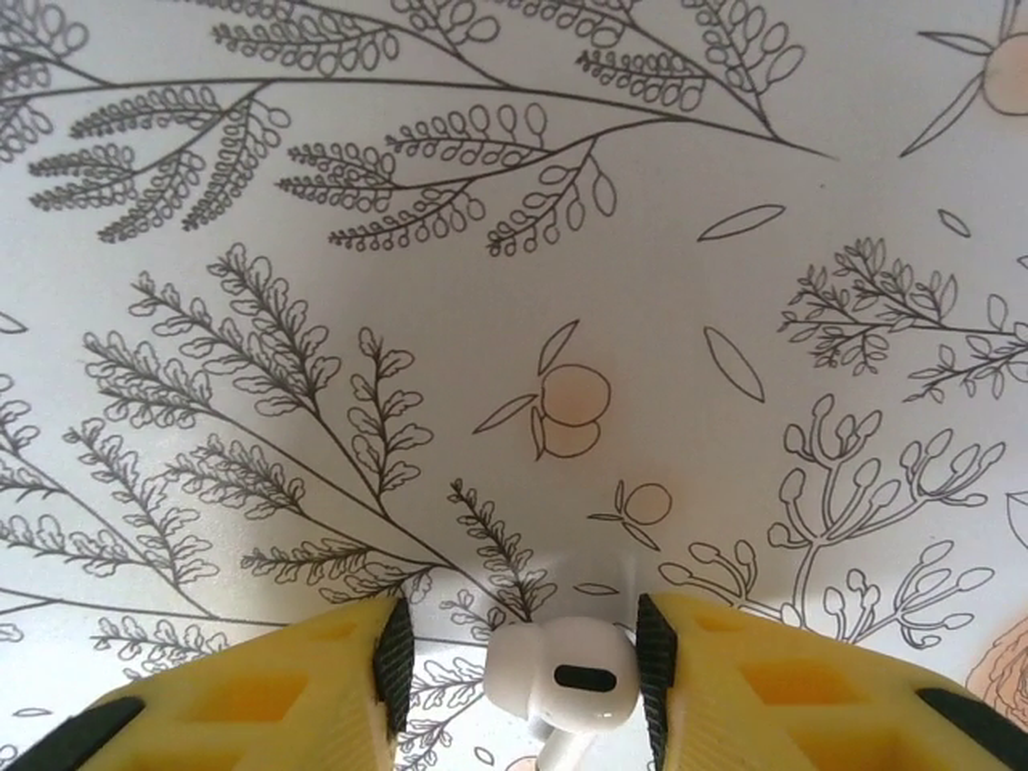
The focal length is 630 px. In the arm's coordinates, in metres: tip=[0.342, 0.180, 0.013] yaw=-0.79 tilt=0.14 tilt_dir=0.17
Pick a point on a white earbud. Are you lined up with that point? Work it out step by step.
White earbud: pixel (562, 675)
Where the gripper would land: (526, 624)
Offset right in the image ≈ 0.005 m
Offset up in the image ≈ -0.004 m
Image right, in the arm's axes = (cos(yaw), sin(yaw)) = (cos(-0.79), sin(-0.79)) = (0.704, -0.710)
Image up, in the arm's axes = (-sin(yaw), cos(yaw)) = (0.710, 0.704)
Move = offset right * image right + offset up * image up = 0.005 * (0.704, -0.710) + (-0.004) * (0.710, 0.704) = (0.001, -0.006) m
New position = tip + move = (0.342, 0.180) + (0.001, -0.006) = (0.343, 0.174) m
Distance to move = sqrt(0.001^2 + (-0.006)^2) = 0.006 m
Lined up (within 0.02 m)? 0.006 < 0.02, so yes
